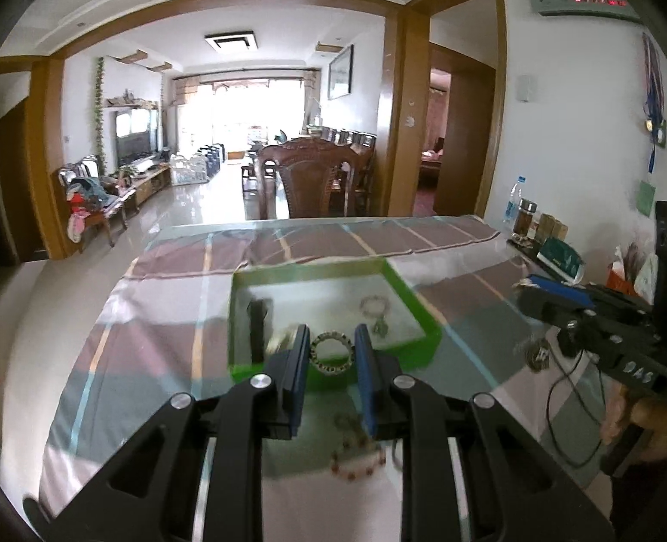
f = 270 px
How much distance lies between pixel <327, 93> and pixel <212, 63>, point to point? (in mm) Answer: The distance is about 2618 millimetres.
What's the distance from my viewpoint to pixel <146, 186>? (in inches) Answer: Roughly 124.1 inches.
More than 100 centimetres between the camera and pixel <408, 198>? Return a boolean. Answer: true
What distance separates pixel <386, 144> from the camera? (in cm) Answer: I'd say 219.4 centimetres.
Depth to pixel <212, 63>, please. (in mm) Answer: Roughly 3798 millimetres from the viewpoint.
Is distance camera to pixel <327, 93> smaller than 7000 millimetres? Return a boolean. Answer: true
